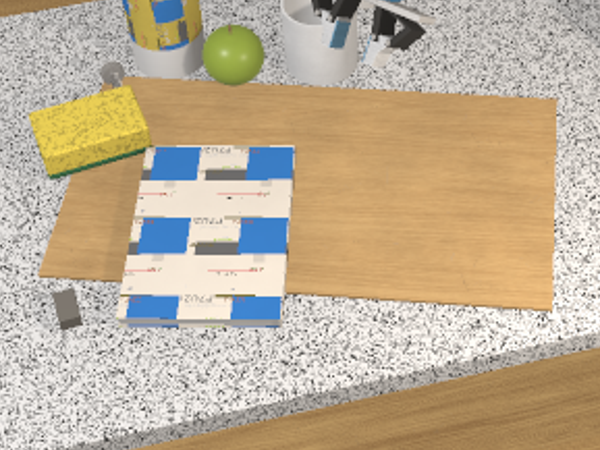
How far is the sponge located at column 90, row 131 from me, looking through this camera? About 1.3 meters
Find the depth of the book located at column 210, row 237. About 1.3 meters
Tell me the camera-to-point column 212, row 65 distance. About 1.4 meters
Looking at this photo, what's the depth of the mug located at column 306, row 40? About 1.4 meters
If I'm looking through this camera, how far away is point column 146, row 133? About 1.3 meters
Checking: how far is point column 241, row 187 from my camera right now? About 1.3 meters
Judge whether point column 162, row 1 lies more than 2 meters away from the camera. No
